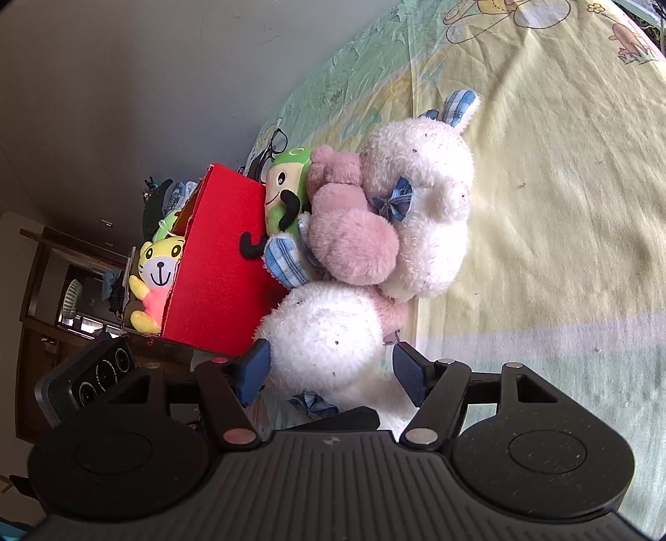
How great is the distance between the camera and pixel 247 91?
2.190 ft

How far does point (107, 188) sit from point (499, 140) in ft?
5.40

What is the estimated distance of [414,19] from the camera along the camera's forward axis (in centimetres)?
33.4

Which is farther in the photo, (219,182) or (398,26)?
(398,26)

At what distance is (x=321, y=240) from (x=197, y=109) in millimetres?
812

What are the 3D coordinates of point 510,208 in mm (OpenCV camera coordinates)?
(110, -38, 167)

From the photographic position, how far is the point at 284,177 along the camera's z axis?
295 millimetres

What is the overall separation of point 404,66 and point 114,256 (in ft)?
9.69

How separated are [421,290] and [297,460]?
0.422ft

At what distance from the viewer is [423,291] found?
0.17 m

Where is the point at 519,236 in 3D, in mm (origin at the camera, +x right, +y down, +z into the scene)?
(109, -19, 158)

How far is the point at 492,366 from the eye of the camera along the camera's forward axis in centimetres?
14.8

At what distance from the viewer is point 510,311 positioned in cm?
15.0

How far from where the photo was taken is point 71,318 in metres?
3.11

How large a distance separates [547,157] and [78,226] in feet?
8.78

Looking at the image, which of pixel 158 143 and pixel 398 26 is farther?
pixel 158 143

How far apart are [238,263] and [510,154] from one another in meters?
0.27

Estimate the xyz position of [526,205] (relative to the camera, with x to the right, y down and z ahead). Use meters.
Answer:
(0.116, -0.039, 0.158)

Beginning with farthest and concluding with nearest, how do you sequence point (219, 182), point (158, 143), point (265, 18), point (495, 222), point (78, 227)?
point (78, 227) → point (158, 143) → point (265, 18) → point (219, 182) → point (495, 222)

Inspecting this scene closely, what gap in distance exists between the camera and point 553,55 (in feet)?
0.50

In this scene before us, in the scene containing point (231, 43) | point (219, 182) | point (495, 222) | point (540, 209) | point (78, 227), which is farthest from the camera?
point (78, 227)

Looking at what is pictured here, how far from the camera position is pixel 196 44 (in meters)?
0.52

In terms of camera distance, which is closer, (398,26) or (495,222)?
(495,222)
